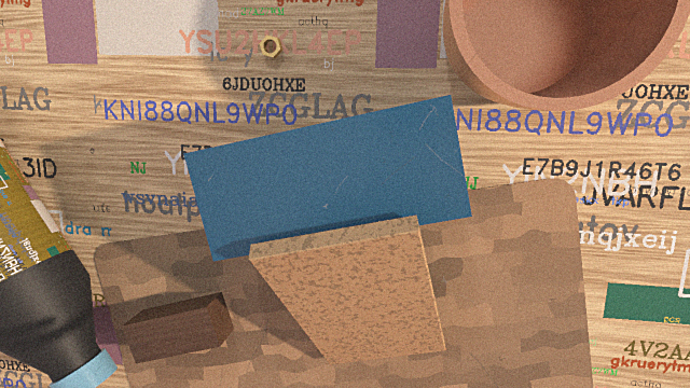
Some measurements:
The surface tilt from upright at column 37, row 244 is 11 deg.
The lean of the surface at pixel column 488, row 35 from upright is 90 deg.
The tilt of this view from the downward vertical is 14 deg.
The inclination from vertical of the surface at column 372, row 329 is 52 deg.
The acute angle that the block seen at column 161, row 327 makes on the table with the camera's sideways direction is 16 deg.
